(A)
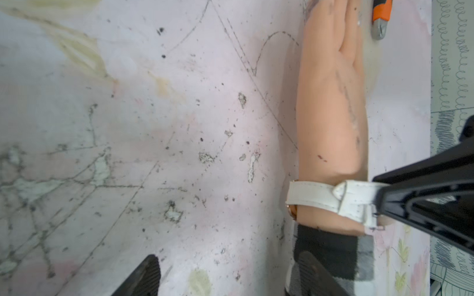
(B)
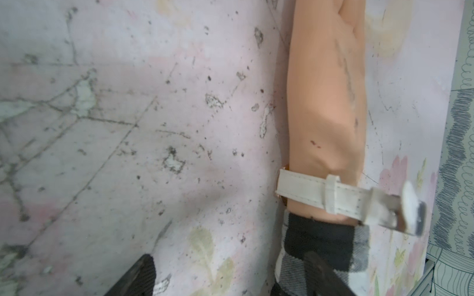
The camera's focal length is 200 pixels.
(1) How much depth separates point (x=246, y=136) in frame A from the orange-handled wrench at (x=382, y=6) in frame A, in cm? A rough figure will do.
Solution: Roughly 12 cm
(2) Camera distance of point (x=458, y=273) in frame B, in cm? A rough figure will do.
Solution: Roughly 46 cm
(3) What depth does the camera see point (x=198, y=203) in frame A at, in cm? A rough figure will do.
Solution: Roughly 12 cm
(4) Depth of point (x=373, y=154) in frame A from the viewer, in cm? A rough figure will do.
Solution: Roughly 28 cm
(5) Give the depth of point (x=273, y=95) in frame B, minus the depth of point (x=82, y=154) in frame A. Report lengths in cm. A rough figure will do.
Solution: 4 cm
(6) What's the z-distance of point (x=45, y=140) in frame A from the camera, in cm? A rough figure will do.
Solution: Roughly 8 cm
